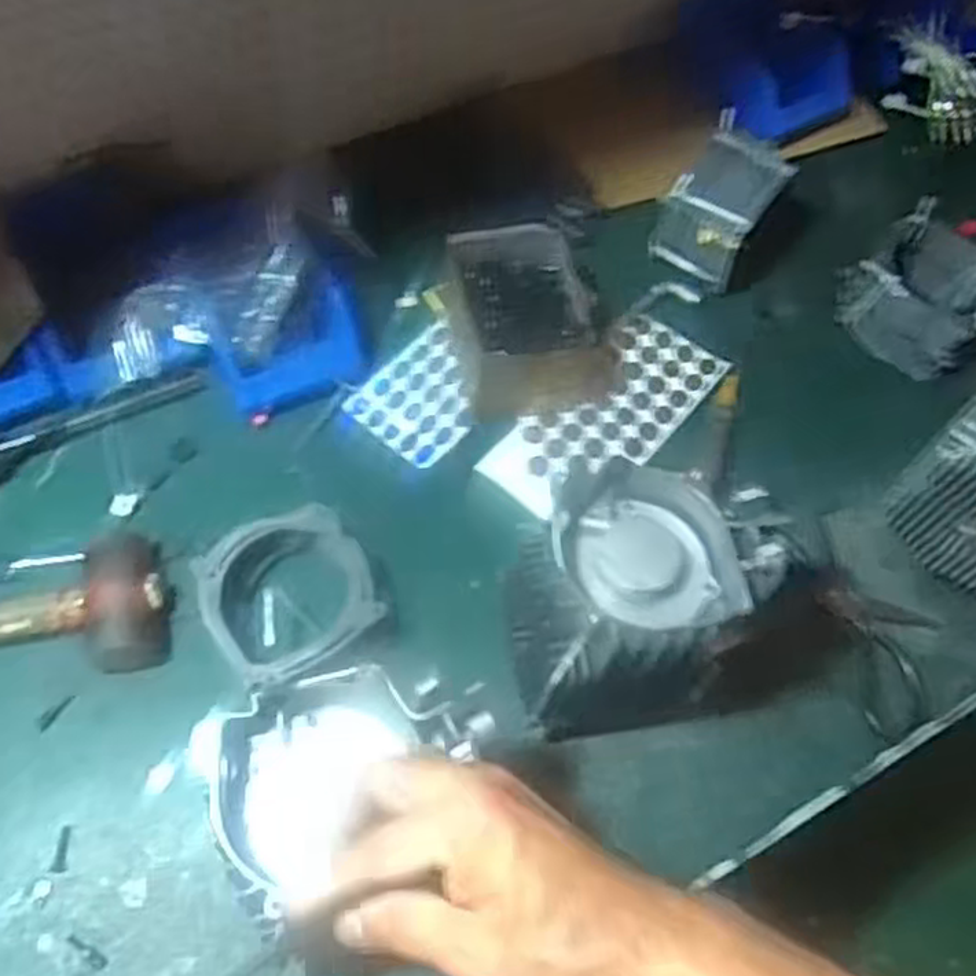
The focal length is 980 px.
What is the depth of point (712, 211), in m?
0.89
